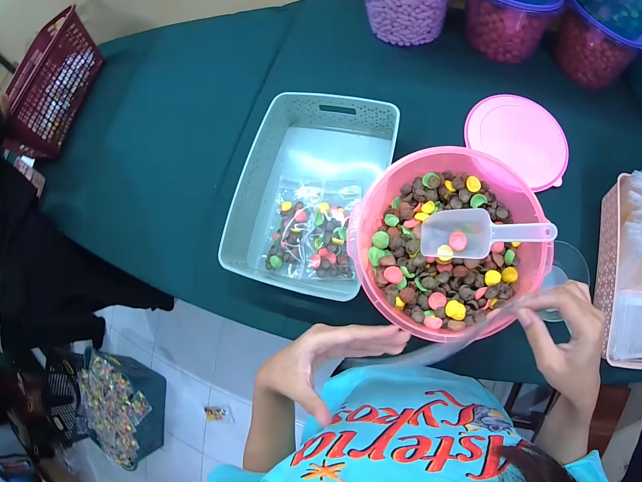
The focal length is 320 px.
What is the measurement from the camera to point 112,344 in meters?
1.539

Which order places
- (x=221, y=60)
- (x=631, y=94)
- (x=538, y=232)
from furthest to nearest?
1. (x=221, y=60)
2. (x=631, y=94)
3. (x=538, y=232)

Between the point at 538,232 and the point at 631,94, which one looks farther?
the point at 631,94

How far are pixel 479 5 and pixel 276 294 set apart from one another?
0.641m

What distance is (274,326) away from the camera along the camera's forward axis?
1.717 ft

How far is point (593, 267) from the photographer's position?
38.2 centimetres

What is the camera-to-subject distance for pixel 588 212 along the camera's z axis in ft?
1.321

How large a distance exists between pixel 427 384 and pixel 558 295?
0.664ft

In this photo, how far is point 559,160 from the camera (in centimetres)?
42.6

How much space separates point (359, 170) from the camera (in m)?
0.530

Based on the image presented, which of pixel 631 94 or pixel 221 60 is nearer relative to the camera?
pixel 631 94

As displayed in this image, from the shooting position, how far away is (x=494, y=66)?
19.87 inches

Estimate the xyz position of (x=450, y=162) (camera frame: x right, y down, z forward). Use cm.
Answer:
(16.5, -10.0, 37.5)

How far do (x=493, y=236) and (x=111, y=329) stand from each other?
6.487 ft

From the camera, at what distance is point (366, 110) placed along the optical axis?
49.8cm

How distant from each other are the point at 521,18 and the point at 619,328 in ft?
1.890

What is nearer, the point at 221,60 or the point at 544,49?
the point at 544,49

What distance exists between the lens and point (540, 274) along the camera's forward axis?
262 millimetres

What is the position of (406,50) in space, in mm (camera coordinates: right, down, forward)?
(168, -402, 567)

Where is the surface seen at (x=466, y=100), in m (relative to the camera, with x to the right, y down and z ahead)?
(0.263, -0.258, 0.499)

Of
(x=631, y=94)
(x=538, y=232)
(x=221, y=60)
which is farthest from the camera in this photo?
(x=221, y=60)

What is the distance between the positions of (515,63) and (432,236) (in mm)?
480

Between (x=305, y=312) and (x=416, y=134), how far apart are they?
0.357 meters
